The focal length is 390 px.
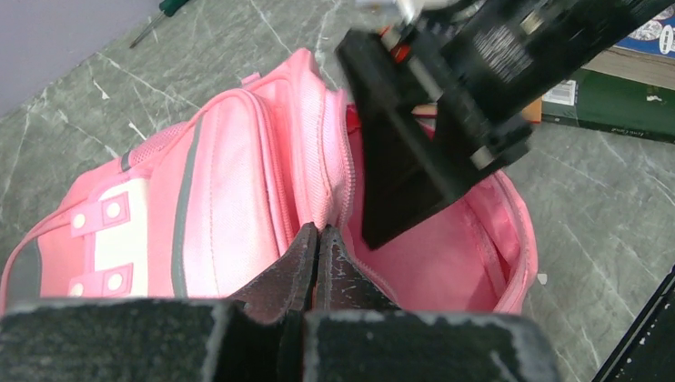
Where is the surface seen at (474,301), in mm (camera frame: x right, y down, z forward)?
(106, 86, 303)

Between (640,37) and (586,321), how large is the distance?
29.6 centimetres

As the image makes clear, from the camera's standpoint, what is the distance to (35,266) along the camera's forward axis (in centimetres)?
33.0

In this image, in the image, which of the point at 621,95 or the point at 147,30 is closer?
the point at 621,95

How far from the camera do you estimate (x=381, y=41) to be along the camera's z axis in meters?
0.200

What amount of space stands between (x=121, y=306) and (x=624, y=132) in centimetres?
48.1

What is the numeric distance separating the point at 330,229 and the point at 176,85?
46.3 cm

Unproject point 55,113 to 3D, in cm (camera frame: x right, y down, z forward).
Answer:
(-38.2, -10.5, 52.6)

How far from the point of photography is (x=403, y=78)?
7.77 inches

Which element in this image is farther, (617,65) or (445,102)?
(617,65)

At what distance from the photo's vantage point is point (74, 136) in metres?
0.502

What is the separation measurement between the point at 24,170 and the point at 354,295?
568mm

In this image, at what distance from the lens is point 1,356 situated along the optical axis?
0.032 m

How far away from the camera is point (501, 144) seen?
0.635 feet

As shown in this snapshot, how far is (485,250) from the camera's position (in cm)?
31.7

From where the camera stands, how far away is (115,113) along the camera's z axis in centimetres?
51.0

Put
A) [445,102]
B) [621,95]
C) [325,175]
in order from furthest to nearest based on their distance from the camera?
[621,95] > [445,102] > [325,175]

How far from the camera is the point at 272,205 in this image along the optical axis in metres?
0.173

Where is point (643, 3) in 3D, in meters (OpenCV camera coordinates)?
(0.126, -0.077, 0.159)

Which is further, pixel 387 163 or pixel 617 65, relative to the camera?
pixel 617 65

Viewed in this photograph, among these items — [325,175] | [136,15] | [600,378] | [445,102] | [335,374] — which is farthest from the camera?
[136,15]

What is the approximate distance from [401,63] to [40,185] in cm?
48.3

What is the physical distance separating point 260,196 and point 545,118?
0.359 metres
